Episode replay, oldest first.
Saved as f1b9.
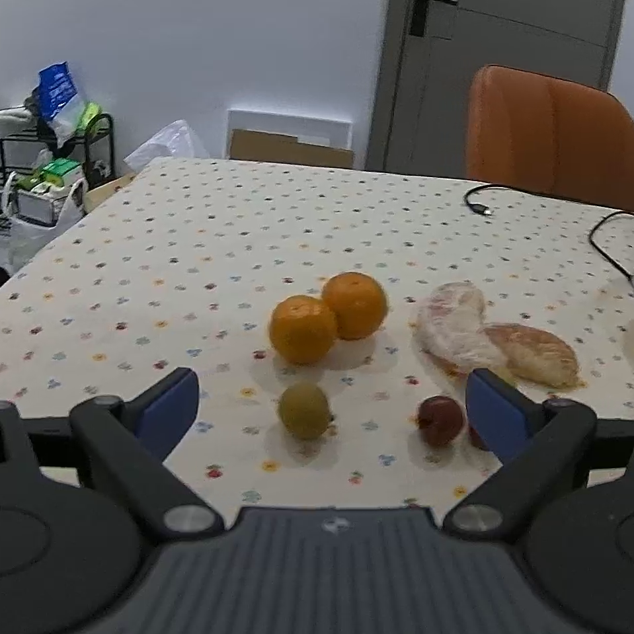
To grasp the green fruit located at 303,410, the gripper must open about 2.5 cm.
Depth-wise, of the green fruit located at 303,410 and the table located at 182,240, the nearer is the green fruit.
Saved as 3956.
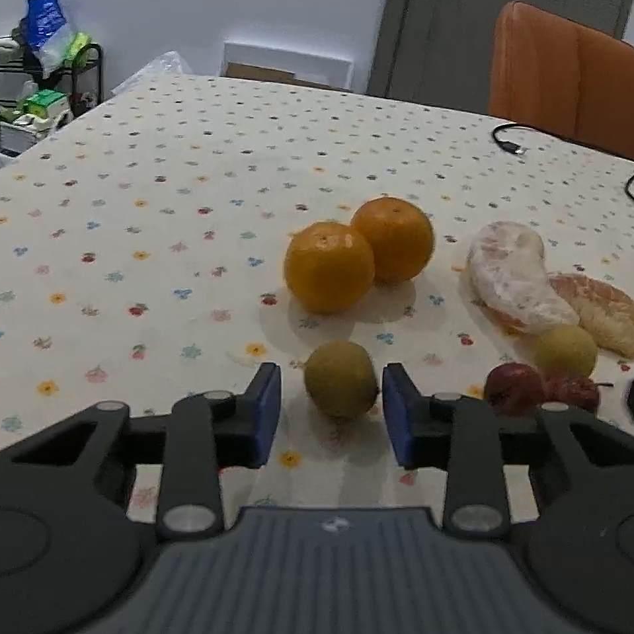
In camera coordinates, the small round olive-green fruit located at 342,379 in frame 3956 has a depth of 15.7 cm.
